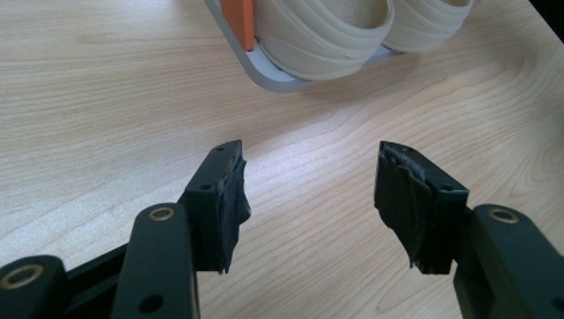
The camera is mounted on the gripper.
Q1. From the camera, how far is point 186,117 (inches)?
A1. 7.0 inches.

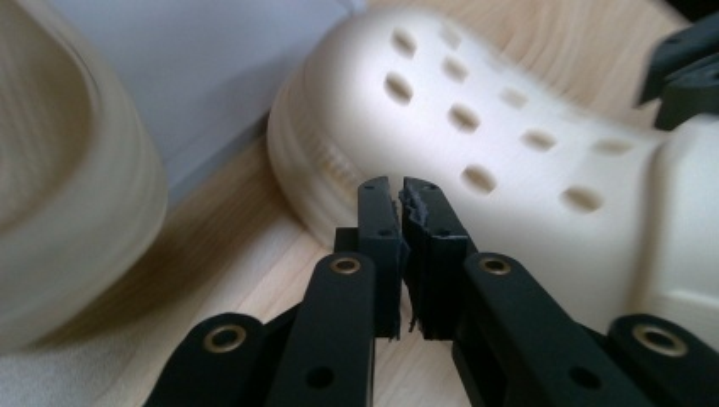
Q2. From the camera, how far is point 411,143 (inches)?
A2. 4.5 inches.

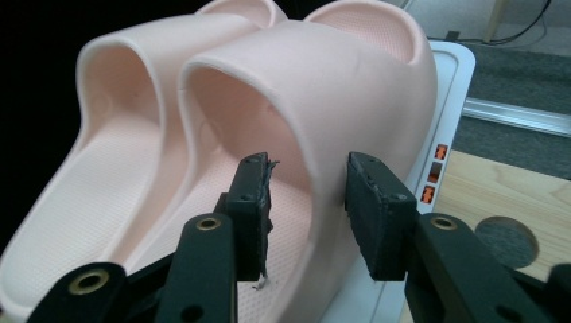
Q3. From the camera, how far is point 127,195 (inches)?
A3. 7.4 inches.

